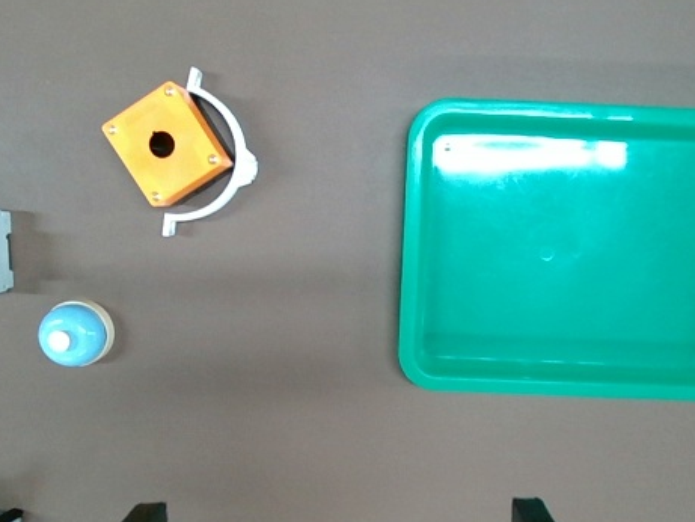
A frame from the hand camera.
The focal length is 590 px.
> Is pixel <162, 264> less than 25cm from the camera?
no
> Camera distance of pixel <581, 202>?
The camera is 52.6cm from pixel <581, 202>.
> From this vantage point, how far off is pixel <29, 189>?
That's 56.5cm.
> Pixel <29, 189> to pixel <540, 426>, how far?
Best guess: 53.9cm.
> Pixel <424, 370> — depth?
Around 53.1cm.
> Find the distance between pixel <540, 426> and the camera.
I'd say 55.6cm.
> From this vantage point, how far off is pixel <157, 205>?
Maybe 55.5cm.
